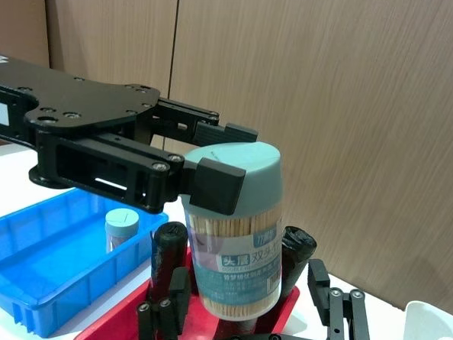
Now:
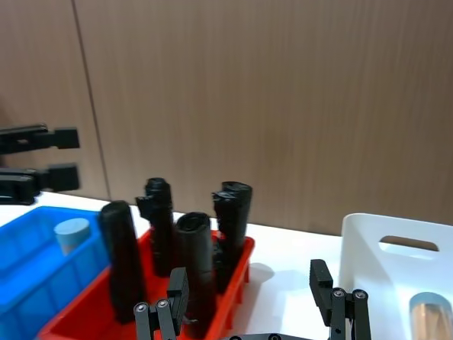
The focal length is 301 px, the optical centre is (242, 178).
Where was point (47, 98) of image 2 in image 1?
[128, 70]
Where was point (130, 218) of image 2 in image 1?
[184, 246]
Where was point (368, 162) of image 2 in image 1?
[447, 241]
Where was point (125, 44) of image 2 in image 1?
[220, 39]
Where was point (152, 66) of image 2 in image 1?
[242, 68]
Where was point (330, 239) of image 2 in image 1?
[373, 302]
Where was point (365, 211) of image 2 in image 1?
[423, 288]
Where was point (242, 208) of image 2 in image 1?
[299, 262]
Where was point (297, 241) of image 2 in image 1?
hidden
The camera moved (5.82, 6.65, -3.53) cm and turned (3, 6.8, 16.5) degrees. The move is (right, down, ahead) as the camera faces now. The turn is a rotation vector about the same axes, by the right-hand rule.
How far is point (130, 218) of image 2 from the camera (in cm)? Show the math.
In image 1: (184, 246)
Lens distortion: small
Without the rotation = (184, 246) rotated by (-3, -6.8, -16.5) degrees = (171, 284)
Parallax in y = 284 - 218 = 66 px
Pixels from centre = 284 - 178 = 106 px
Depth = (focal length * move down - pixels from centre * move ahead) / parallax = (301 * 6.65 - 106 * (-3.53)) / 66 = (2001.65 - (-374.18)) / 66 = 2375.83 / 66 = 36.0 cm
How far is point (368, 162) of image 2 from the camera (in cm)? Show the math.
In image 1: (447, 241)
Lens distortion: small
Without the rotation = (447, 241) rotated by (-3, -6.8, -16.5) degrees = (411, 200)
Parallax in x = 411 - 368 = 43 px
Pixels from centre = 411 - 242 = 169 px
Depth = (focal length * move right - pixels from centre * move ahead) / parallax = (301 * 5.82 - 169 * (-3.53)) / 43 = (1751.82 - (-596.57)) / 43 = 2348.39 / 43 = 54.6 cm
